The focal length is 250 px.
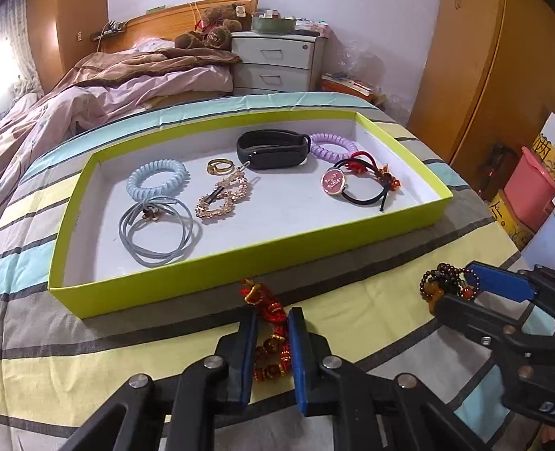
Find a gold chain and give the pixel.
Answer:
(222, 201)

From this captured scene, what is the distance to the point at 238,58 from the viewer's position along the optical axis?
98.1 cm

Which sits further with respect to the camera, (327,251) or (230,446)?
(327,251)

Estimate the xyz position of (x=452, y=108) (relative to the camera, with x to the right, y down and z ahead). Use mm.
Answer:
(689, -489, 710)

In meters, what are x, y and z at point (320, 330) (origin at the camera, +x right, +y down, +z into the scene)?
(0.023, 0.055, 0.120)

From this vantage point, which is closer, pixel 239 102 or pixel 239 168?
pixel 239 168

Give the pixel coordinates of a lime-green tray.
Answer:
[260,260]

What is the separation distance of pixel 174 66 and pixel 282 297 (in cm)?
107.0

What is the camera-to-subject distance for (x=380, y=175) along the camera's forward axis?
20.4cm

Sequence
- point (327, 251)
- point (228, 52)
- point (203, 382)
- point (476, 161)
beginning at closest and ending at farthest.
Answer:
point (203, 382) → point (327, 251) → point (476, 161) → point (228, 52)

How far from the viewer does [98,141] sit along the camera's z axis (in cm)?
25.4

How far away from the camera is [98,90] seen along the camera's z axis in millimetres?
549

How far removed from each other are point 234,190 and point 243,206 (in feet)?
0.057

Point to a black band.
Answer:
(271, 154)

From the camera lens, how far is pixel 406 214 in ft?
0.474

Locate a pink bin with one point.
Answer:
(531, 187)

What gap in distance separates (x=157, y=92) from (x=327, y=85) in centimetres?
90.0

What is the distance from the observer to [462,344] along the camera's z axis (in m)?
0.112

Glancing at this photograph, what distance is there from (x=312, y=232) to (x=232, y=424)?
0.334 ft

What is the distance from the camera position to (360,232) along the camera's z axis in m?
0.140

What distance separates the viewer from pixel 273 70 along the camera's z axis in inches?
39.85
